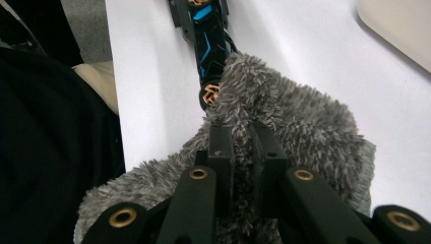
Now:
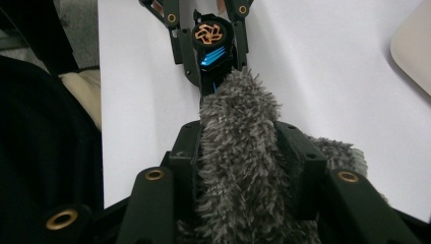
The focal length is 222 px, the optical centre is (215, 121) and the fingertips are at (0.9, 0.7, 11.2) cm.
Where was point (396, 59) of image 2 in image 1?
[364, 19]
